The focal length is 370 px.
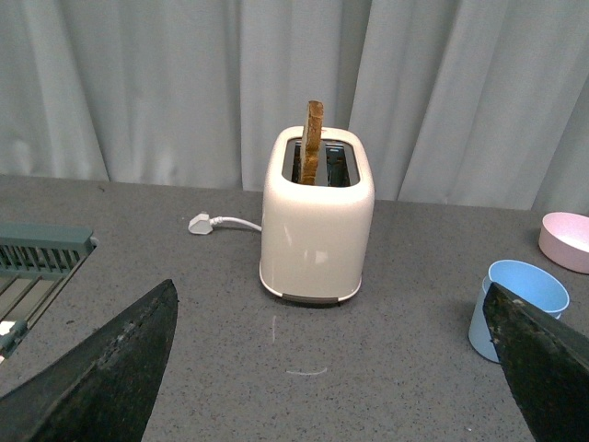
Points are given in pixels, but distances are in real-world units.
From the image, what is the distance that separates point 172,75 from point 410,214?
1.604ft

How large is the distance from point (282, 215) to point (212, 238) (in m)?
0.220

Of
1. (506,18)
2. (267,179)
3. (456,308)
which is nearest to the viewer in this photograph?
(267,179)

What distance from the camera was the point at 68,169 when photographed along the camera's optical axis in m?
0.732

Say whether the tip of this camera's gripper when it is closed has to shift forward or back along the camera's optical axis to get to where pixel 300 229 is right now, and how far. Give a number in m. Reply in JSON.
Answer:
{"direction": "forward", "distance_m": 0.307}

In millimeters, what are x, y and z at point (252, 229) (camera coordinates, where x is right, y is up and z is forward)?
(-69, -5, 613)

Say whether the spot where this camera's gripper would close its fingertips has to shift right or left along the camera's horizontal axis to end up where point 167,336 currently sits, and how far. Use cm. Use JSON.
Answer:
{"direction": "left", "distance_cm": 4.2}

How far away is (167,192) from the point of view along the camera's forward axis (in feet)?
2.321

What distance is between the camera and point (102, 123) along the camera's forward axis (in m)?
0.687

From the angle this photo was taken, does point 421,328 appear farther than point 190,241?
No

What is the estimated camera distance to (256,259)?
1.809 ft

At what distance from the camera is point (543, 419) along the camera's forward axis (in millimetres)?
79

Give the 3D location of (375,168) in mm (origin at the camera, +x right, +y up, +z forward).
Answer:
(154, 110, 692)

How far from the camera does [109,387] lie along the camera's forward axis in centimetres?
6.9

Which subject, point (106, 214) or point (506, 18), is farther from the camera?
point (106, 214)

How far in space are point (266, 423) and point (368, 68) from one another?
51.7cm

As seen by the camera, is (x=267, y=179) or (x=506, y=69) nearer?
(x=267, y=179)

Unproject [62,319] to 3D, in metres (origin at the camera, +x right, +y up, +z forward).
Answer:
(-0.280, -0.113, 0.440)

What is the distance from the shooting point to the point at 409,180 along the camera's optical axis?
69.1cm

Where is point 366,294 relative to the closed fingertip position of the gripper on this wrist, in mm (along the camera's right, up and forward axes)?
(89, -74, 400)

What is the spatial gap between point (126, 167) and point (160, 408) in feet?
1.708

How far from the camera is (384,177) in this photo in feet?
2.303

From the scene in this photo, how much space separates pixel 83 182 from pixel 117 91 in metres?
0.202

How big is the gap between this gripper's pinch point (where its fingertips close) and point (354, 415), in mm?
312

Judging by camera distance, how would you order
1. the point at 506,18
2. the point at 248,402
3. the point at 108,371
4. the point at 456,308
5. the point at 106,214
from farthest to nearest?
the point at 106,214, the point at 506,18, the point at 456,308, the point at 248,402, the point at 108,371

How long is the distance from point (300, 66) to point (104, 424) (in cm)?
61.0

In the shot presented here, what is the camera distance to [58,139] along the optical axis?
69.3 centimetres
